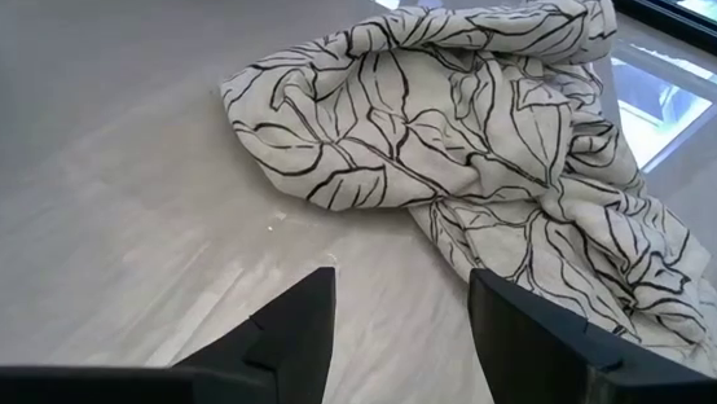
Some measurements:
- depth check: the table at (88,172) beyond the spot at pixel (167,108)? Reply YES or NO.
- NO
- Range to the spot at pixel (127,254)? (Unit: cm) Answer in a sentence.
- The range from the camera to the spot at pixel (127,254) is 15.5cm.
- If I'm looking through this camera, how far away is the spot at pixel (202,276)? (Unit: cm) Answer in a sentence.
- From the lens, the spot at pixel (202,276) is about 15.8cm away.
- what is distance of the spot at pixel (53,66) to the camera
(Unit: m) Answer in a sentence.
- The distance from the camera to the spot at pixel (53,66) is 0.202m.
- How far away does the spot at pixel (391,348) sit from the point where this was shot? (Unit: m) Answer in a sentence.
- The depth of the spot at pixel (391,348) is 0.161m.
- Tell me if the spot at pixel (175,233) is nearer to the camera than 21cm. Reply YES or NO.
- YES
